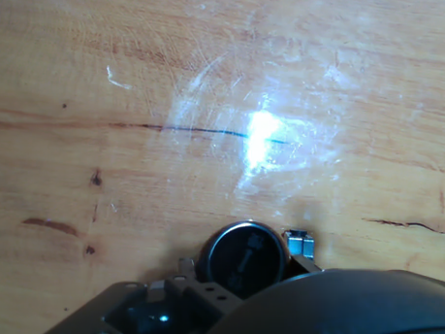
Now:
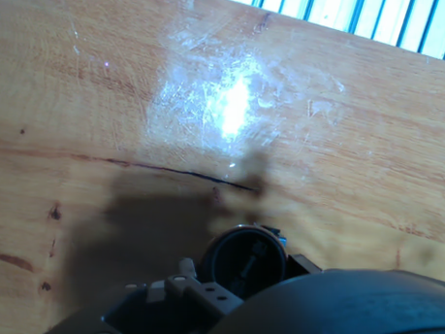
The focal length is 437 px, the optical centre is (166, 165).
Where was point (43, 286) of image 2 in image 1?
[87, 250]
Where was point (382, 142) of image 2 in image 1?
[412, 85]
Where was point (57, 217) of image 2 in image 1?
[98, 182]
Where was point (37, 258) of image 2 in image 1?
[81, 223]
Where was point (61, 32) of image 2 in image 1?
[96, 13]
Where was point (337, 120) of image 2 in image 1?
[364, 68]
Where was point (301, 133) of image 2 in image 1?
[330, 83]
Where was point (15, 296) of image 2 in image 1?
[62, 262]
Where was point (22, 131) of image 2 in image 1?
[64, 105]
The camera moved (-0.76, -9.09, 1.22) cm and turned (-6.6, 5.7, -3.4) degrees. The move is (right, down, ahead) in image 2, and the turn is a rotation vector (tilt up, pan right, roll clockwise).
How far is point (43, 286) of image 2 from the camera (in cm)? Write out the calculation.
In image 1: (87, 250)
Lens distortion: small
Corrected for the turn = (87, 250) rotated by (6.6, -5.7, 3.4) degrees = (39, 194)
Parallax in y = 194 - 286 = -92 px
Pixels from centre = 194 - 165 = 29 px
Depth = (focal length * move down - pixels from centre * move ahead) / parallax = (437 * (-9.09) - 29 * 1.22) / (-92) = (-3972.33 - 35.38) / (-92) = -4007.71 / (-92) = 43.6 cm
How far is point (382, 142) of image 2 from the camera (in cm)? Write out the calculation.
In image 1: (412, 85)
Lens distortion: small
Corrected for the turn = (412, 85) rotated by (6.6, -5.7, 3.4) degrees = (369, 50)
Parallax in y = 50 - 142 = -92 px
Pixels from centre = 50 - 165 = -115 px
Depth = (focal length * move down - pixels from centre * move ahead) / parallax = (437 * (-9.09) - (-115) * 1.22) / (-92) = (-3972.33 - (-140.3)) / (-92) = -3832.03 / (-92) = 41.7 cm
